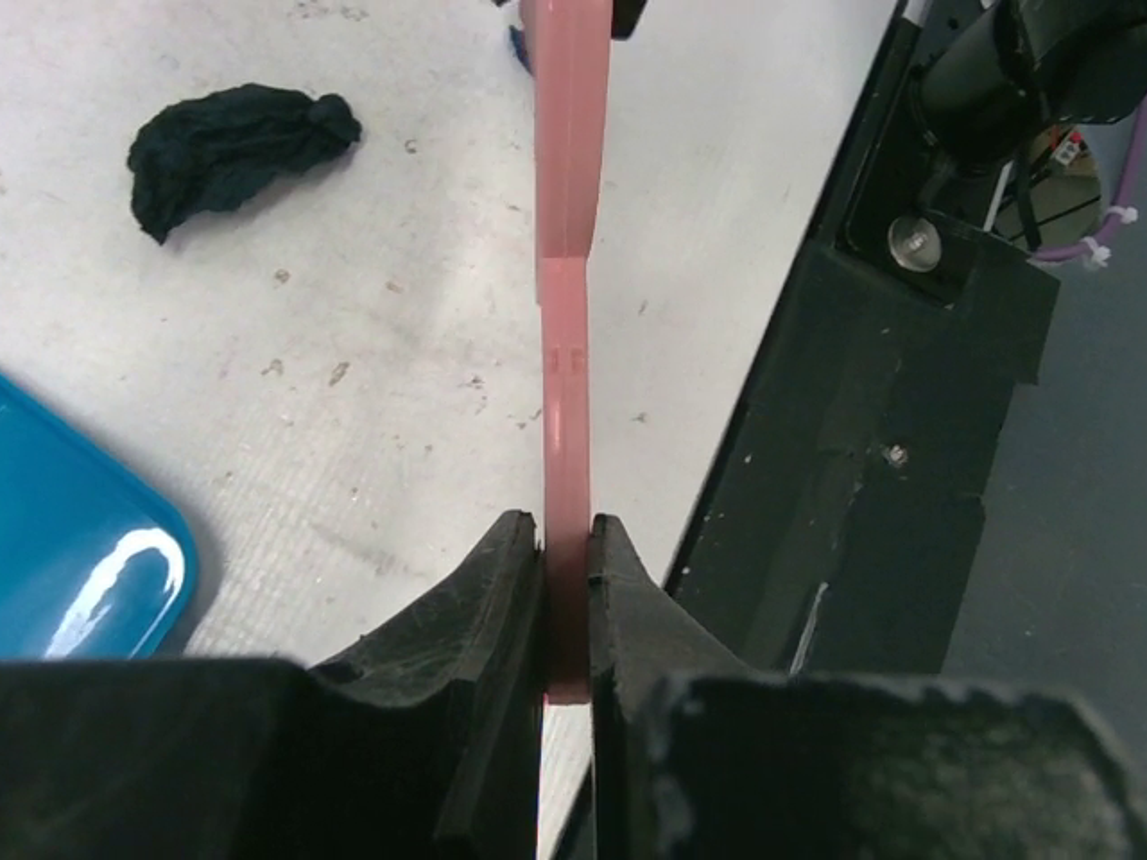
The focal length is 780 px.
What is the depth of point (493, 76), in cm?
34.4
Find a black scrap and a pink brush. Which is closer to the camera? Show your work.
Black scrap: pixel (230, 138), depth ≈ 29.8 cm
Pink brush: pixel (567, 63), depth ≈ 10.7 cm
Depths: 10.7 < 29.8
Answer: pink brush
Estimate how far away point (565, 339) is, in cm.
12.5
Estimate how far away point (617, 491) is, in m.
0.329
